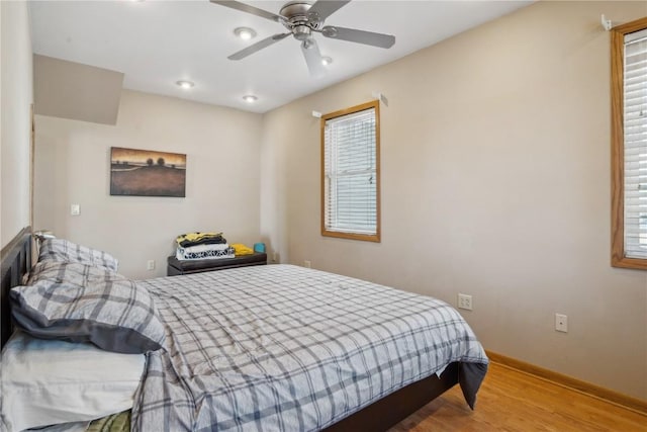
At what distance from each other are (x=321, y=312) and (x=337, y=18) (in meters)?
2.12

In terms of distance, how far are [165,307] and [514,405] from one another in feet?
6.95

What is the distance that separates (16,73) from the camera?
169 centimetres

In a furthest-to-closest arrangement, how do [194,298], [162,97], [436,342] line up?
[162,97] → [194,298] → [436,342]

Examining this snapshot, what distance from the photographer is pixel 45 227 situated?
3387mm

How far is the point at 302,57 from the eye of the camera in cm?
310

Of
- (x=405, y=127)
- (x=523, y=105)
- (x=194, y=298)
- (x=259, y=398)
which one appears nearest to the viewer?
(x=259, y=398)

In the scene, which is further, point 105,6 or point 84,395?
point 105,6

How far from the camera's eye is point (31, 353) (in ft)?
3.02

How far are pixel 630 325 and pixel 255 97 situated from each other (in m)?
4.18

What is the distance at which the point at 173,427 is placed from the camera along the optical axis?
3.01 ft

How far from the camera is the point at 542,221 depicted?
2.28m

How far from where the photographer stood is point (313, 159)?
413 centimetres

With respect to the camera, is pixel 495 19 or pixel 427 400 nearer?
pixel 427 400

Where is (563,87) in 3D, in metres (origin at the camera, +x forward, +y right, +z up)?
(2.18, 1.60, 0.86)

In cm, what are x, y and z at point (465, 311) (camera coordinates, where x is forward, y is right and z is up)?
(270, 117, -78)

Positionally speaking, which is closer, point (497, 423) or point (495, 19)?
point (497, 423)

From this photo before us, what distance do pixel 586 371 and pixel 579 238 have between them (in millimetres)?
858

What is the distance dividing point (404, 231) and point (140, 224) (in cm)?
314

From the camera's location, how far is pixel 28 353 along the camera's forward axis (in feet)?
3.01

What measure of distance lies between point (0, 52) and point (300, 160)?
10.8ft

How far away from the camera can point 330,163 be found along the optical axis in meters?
3.96

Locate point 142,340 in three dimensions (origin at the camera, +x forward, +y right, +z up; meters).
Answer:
(1.08, -0.60, -0.41)
